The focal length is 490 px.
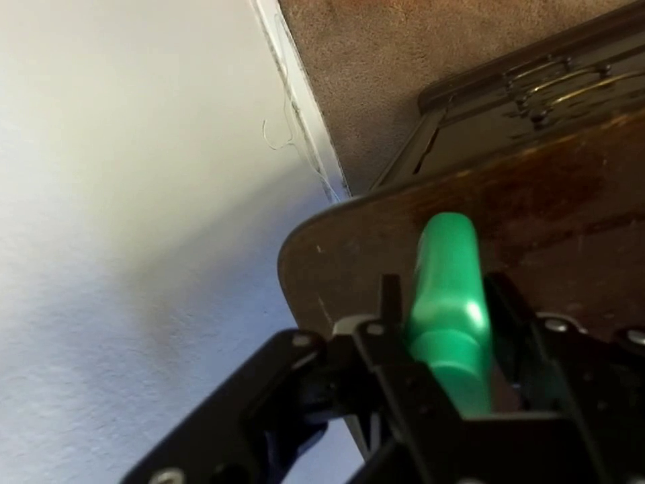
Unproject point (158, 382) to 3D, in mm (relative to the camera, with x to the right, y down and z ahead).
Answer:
(-156, 134, 482)

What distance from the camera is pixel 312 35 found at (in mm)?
943

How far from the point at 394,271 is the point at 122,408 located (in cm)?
33.1

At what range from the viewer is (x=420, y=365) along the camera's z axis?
4.01 inches

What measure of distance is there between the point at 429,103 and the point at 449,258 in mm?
727

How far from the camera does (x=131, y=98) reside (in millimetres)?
546

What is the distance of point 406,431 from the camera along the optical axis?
8.2cm

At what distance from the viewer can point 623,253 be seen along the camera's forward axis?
18.6cm

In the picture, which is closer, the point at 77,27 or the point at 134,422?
the point at 134,422

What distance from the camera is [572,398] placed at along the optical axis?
9.1 cm

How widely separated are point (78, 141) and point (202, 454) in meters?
0.451

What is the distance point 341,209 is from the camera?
21.9cm

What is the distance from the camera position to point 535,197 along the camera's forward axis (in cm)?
18.9

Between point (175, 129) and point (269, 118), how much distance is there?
0.264m

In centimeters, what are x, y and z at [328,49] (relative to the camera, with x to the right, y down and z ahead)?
(1.3, -36.7, 94.2)

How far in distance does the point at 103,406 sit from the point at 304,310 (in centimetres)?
27.9

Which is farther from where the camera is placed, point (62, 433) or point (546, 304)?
point (62, 433)

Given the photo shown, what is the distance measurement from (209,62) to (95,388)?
1.560 feet

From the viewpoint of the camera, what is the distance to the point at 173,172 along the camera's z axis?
1.901ft

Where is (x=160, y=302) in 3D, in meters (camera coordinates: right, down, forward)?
(-0.163, 0.061, 0.511)

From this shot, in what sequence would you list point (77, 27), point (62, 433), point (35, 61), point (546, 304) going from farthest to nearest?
point (77, 27) > point (35, 61) > point (62, 433) > point (546, 304)

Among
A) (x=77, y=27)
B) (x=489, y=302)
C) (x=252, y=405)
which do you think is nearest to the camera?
(x=252, y=405)

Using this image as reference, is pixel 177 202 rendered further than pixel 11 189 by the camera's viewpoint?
Yes
